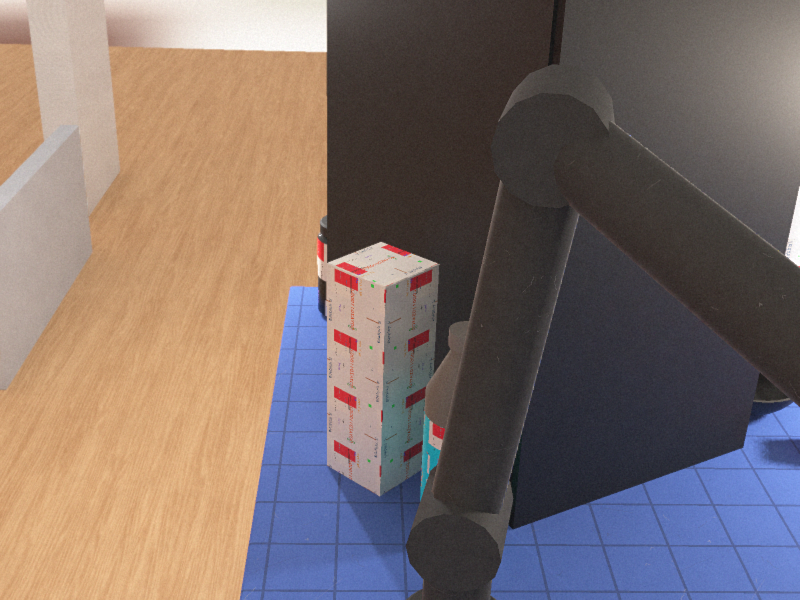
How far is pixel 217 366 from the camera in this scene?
2.34 meters

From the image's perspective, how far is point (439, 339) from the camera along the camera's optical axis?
2.905 ft

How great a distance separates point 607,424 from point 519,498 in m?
0.10

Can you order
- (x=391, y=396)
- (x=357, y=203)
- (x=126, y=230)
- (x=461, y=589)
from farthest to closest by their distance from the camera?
(x=126, y=230), (x=357, y=203), (x=391, y=396), (x=461, y=589)

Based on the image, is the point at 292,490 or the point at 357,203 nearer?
the point at 292,490

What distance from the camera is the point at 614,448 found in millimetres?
867

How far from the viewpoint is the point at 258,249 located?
2.97 metres

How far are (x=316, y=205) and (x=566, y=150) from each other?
111.79 inches

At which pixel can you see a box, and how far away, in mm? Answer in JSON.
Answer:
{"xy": [379, 363], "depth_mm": 822}

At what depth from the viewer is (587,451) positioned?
85.1cm

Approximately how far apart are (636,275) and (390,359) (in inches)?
8.22

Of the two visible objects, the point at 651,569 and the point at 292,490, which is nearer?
the point at 651,569

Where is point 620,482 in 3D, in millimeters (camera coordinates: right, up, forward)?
(196, -162, 891)

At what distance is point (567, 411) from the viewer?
81.7 centimetres

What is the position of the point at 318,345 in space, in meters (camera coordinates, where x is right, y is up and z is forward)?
(-0.091, -0.051, 1.123)

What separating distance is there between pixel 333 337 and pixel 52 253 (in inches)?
73.65

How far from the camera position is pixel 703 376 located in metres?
0.89

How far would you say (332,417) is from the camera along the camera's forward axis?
34.97 inches
